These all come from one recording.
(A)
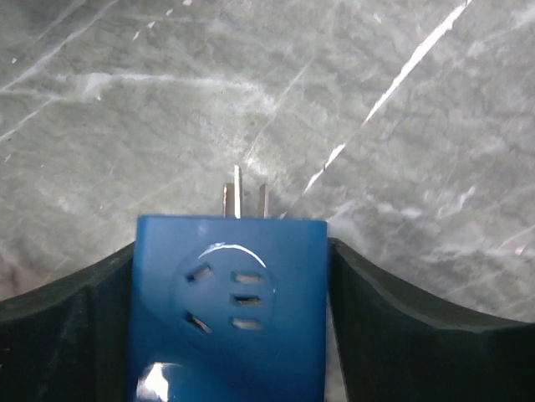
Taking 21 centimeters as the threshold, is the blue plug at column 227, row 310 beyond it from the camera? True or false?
false
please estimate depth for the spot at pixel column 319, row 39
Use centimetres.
16.4 centimeters
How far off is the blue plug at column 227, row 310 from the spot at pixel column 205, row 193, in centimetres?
7.6 centimeters
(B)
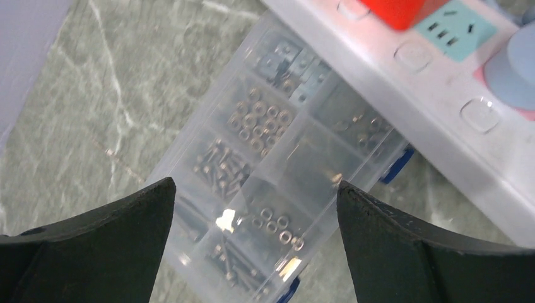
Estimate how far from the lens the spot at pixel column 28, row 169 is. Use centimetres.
32.1 centimeters
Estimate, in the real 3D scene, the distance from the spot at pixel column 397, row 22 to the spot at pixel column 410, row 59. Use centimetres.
2.0 centimeters
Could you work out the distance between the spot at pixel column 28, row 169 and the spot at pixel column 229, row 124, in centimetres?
26.5 centimeters
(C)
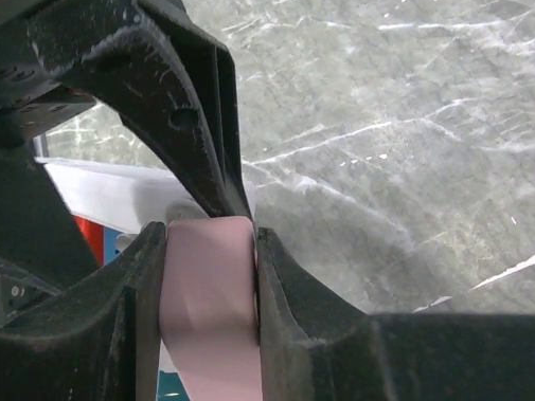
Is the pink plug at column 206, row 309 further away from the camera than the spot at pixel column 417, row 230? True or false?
false
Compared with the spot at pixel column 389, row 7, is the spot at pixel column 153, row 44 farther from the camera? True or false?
false
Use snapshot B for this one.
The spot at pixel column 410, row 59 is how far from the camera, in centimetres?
13.7 centimeters
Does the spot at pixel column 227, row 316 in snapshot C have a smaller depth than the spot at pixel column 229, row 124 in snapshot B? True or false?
true
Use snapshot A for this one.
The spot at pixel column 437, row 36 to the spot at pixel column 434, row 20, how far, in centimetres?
0.7 centimeters
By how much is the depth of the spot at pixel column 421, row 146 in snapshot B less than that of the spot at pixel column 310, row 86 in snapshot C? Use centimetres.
22.4 centimeters
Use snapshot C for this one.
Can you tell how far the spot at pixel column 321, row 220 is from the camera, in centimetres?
33.7 centimeters
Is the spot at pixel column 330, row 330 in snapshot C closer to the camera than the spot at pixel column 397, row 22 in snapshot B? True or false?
true
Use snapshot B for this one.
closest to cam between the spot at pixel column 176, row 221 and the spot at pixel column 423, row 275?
the spot at pixel column 423, row 275
